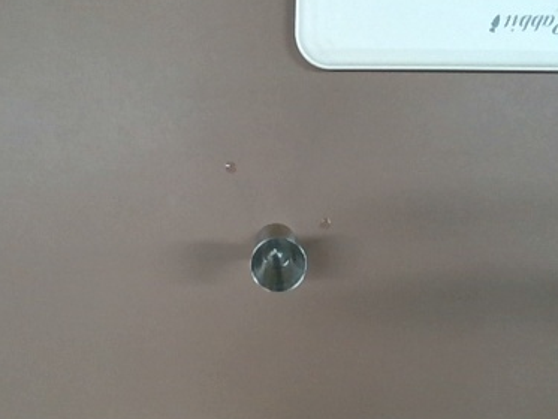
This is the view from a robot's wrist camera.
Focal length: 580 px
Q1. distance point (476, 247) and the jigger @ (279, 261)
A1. 23 cm

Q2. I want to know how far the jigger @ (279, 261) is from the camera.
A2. 50 cm

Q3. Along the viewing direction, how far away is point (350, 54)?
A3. 58 cm

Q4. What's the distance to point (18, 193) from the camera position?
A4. 58 cm

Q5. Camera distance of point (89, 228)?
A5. 59 cm

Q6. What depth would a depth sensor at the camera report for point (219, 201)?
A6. 59 cm

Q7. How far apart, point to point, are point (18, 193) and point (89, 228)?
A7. 8 cm

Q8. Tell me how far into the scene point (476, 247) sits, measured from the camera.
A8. 61 cm

